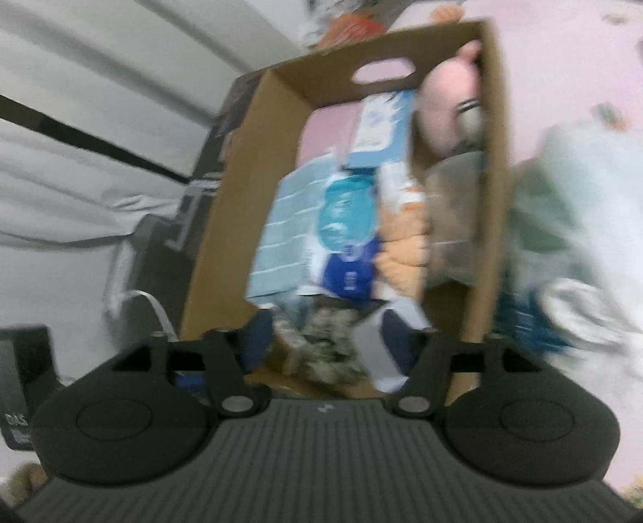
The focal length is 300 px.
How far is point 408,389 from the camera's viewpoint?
6.5cm

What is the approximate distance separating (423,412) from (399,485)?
0.021 m

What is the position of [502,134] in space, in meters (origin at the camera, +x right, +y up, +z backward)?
(0.125, 0.092, -0.175)

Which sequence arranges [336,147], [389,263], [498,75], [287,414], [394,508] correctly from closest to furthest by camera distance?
[394,508], [287,414], [498,75], [389,263], [336,147]

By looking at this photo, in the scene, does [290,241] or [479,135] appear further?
[290,241]

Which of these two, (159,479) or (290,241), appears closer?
(159,479)

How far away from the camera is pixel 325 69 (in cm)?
34.1

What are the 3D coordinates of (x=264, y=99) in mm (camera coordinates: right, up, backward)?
(-96, 240, -389)

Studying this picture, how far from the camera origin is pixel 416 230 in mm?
266

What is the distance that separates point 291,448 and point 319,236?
0.918ft

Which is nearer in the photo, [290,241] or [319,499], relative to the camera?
[319,499]

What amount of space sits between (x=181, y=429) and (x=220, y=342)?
42 millimetres

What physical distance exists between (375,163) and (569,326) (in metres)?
0.260

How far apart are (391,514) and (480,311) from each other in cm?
15.9

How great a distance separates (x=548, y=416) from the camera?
0.149 ft

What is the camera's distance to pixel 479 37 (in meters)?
0.202

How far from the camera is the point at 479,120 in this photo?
0.694 feet

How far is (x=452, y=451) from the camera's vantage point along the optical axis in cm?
4.5

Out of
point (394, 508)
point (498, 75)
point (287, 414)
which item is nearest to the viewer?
point (394, 508)

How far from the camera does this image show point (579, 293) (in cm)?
11.8

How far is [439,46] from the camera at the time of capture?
231 millimetres

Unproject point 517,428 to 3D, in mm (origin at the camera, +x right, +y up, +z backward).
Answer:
(38, -34, -45)
